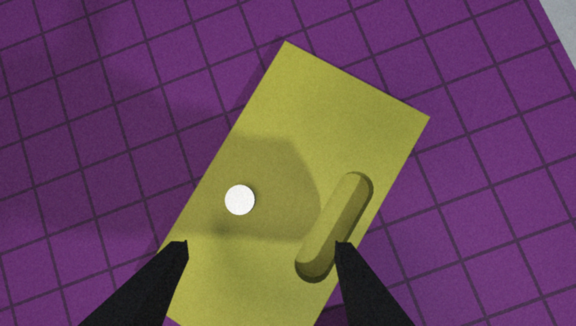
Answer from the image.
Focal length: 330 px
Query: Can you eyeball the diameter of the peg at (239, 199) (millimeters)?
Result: 15
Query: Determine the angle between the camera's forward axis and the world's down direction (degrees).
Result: 8
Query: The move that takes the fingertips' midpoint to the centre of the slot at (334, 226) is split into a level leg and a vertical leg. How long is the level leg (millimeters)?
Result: 33
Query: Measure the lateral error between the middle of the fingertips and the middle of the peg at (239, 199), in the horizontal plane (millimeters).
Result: 26
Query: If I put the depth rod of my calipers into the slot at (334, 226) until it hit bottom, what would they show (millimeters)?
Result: 14
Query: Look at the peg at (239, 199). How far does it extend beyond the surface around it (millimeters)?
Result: 6
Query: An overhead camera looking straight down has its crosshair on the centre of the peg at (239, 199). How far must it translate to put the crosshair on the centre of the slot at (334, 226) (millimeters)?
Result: 50
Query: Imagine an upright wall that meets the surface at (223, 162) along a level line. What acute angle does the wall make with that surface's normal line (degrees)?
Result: 0
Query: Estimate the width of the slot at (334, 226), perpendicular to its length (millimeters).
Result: 19
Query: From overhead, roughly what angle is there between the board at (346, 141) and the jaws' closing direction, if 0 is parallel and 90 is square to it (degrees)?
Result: 60
